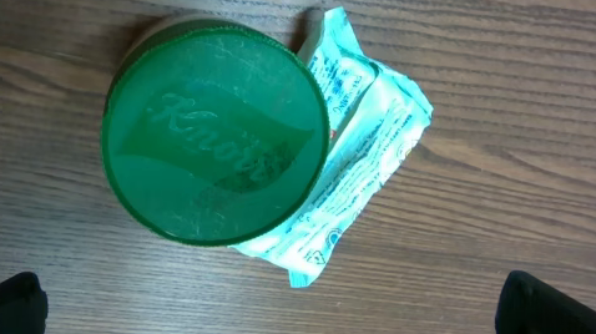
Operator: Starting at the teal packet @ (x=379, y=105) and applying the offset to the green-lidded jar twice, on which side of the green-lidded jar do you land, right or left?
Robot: left
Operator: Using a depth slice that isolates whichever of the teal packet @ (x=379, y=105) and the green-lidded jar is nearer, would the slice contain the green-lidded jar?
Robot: yes
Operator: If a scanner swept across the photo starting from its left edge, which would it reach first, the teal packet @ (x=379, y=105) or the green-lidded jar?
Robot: the green-lidded jar
